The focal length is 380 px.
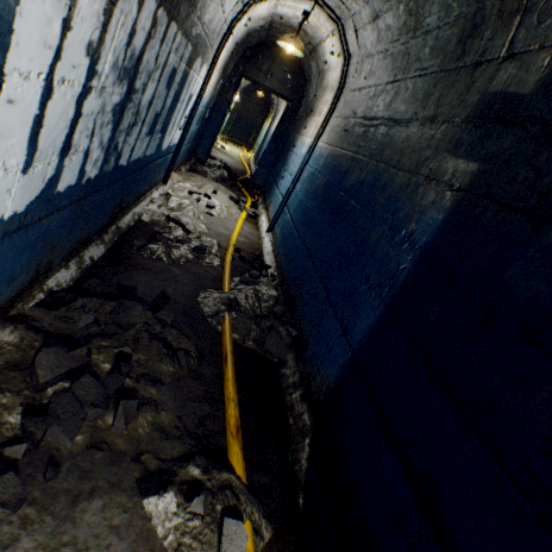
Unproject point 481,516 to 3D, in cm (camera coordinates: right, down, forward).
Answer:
(57, 67, 115)

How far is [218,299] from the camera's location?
3161 mm

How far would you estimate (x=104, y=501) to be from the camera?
143 cm

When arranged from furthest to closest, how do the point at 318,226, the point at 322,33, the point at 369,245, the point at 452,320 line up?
the point at 322,33
the point at 318,226
the point at 369,245
the point at 452,320

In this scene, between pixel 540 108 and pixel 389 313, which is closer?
pixel 540 108

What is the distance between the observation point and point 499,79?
1870mm

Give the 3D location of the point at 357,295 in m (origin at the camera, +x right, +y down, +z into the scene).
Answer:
(0.48, 0.11, 2.34)

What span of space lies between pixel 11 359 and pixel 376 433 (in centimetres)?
164

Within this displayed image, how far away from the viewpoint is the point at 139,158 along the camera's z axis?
3123 mm

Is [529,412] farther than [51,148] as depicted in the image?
No

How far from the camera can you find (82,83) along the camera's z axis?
1.47 meters

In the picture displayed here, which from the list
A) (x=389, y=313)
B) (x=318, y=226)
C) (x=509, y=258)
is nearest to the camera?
(x=509, y=258)

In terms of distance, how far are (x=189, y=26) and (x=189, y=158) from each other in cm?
508

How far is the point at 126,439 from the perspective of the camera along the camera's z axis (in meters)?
1.69

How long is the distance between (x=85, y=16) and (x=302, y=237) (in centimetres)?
289

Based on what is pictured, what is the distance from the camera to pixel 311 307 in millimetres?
2949

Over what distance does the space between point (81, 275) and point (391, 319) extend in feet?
6.57

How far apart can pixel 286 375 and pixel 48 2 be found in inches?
91.2

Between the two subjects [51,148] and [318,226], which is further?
[318,226]

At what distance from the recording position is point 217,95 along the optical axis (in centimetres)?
738

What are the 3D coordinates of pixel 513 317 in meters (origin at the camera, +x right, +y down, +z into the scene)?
(0.77, 0.13, 1.30)

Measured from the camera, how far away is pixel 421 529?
1.31m

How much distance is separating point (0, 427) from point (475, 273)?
1.91 meters
